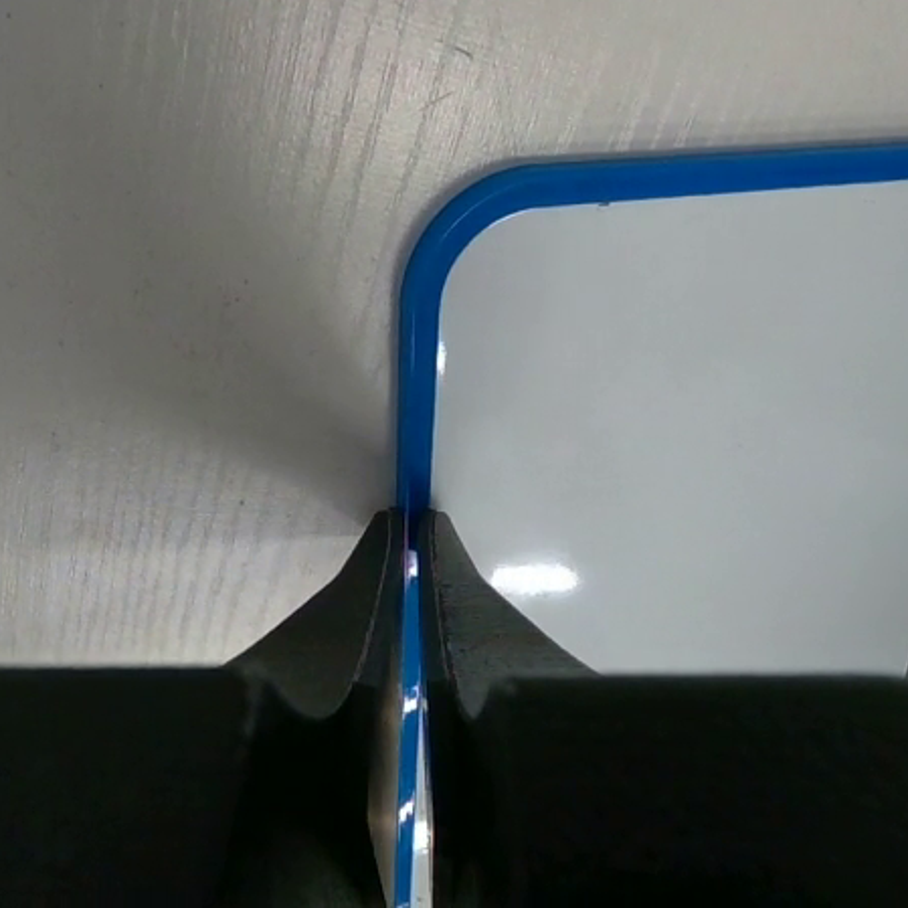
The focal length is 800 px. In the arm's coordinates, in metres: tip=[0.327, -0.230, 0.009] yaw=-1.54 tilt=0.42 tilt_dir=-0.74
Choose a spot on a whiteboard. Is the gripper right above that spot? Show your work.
Whiteboard: at (745, 433)
Going straight down, the gripper lands at: (409, 522)
Error right in the image ≈ 0.070 m
Error up in the image ≈ 0.008 m
Image right, in the arm's axes = (cos(yaw), sin(yaw)) = (cos(-1.54), sin(-1.54)) = (0.031, -1.000)
Image up, in the arm's axes = (-sin(yaw), cos(yaw)) = (1.000, 0.031)
Move = error right × image right + error up × image up = 0.070 × (0.031, -1.000) + 0.008 × (1.000, 0.031) = (0.010, -0.070) m
New position = tip + move = (0.327, -0.230) + (0.010, -0.070) = (0.337, -0.300) m
Distance to move = √(0.010² + (-0.070)²) = 0.071 m
Lined up (within 0.02 m)? 0.071 ≥ 0.02, so no
